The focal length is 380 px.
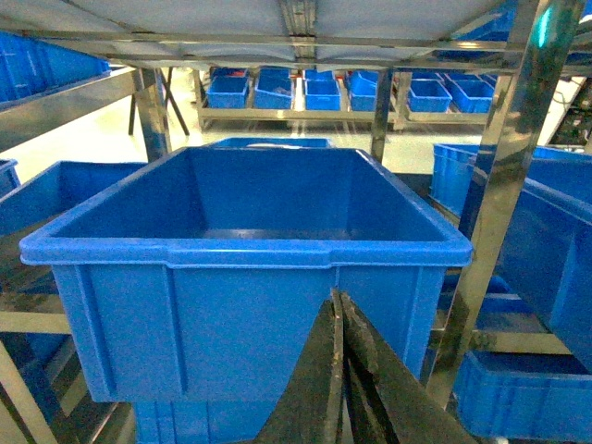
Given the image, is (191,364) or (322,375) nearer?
(322,375)

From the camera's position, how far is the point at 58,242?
27.8 centimetres

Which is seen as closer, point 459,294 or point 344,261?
point 344,261

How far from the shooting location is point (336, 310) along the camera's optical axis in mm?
89

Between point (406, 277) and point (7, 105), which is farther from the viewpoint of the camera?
point (7, 105)

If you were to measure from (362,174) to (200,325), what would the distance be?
1.381ft

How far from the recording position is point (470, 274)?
441mm

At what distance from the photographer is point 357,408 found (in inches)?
3.11

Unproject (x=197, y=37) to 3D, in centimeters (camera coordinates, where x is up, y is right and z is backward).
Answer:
(28.2, -15.7, -53.6)

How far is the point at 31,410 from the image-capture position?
0.621m

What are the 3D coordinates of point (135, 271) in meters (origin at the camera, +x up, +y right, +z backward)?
(-0.031, -0.131, -0.286)

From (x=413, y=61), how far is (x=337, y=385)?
2.770 feet

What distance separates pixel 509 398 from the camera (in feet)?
2.494

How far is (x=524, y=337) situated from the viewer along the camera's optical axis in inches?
19.05

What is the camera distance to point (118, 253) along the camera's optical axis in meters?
0.275

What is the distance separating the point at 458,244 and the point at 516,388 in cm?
62.4

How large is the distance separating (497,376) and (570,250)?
0.416m
